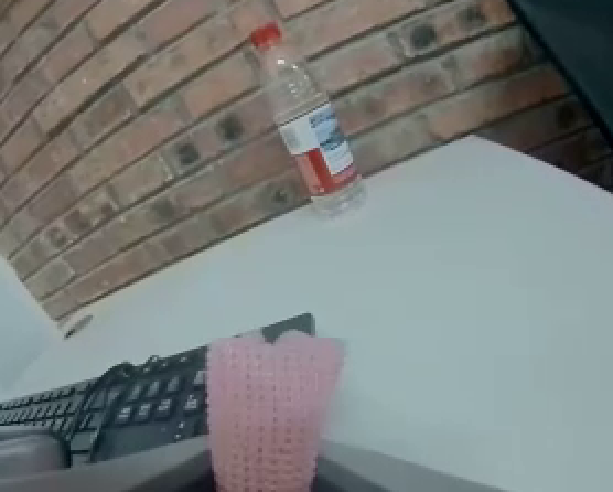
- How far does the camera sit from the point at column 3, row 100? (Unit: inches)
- The depth is 16.7 in.
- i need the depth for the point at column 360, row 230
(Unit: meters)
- Approximately 0.347 m.
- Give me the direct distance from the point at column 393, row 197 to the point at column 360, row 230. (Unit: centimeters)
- About 6.8 cm apart.
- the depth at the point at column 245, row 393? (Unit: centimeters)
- Around 6.7 cm.
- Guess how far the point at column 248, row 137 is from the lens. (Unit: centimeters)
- About 46.3 cm from the camera.
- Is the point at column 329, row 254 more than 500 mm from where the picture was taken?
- No.
